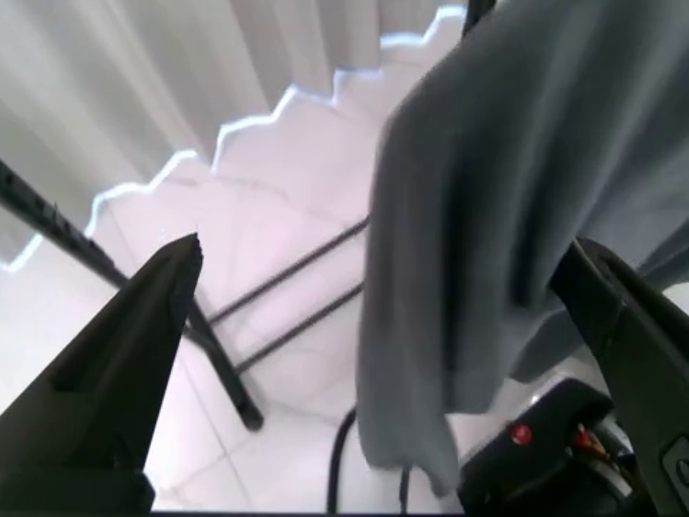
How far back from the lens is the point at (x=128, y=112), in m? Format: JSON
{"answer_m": 1.166}
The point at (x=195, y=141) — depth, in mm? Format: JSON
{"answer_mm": 1296}
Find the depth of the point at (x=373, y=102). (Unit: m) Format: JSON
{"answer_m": 1.396}
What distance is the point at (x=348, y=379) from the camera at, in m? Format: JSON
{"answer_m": 1.026}
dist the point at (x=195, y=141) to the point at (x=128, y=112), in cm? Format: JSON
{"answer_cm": 18.9}
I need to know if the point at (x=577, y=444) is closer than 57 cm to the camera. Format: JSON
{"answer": false}
